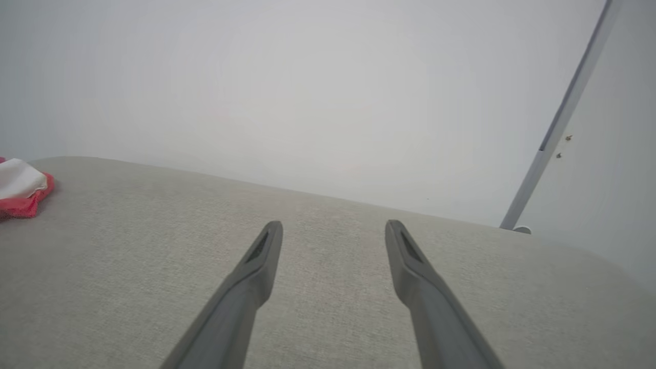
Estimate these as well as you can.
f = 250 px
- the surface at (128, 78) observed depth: 515 mm.
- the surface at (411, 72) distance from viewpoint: 435 mm.
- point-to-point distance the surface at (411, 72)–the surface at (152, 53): 495 mm.
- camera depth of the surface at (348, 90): 461 mm.
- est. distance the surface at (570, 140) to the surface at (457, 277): 432 mm.
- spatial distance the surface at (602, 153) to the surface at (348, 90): 516 mm.
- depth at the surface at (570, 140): 471 mm.
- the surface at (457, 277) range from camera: 266 mm.
